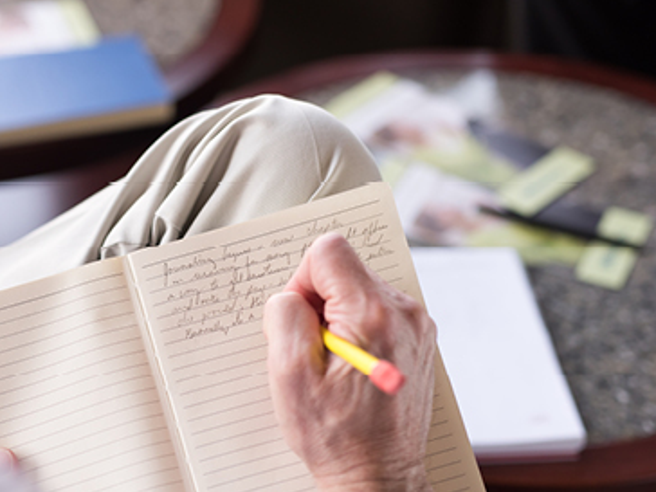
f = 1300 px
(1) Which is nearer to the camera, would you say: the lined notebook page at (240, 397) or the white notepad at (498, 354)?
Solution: the lined notebook page
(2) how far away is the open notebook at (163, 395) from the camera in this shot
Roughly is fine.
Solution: 59 centimeters
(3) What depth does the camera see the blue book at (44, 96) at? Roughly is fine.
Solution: 113 centimeters
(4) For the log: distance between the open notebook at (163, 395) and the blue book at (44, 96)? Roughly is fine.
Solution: 61 centimeters
